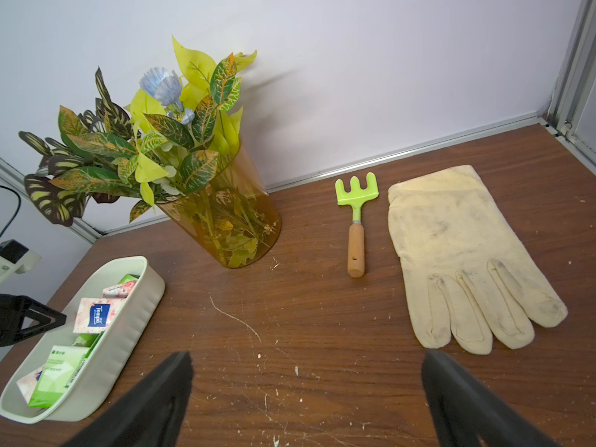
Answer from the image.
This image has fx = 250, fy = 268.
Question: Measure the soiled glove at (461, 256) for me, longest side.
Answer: Approximately 24.5 centimetres

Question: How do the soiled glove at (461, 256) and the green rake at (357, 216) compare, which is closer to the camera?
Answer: The soiled glove

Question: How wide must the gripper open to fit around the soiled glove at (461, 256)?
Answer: Approximately 15.4 centimetres

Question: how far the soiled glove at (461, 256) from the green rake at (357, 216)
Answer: Approximately 15.5 centimetres

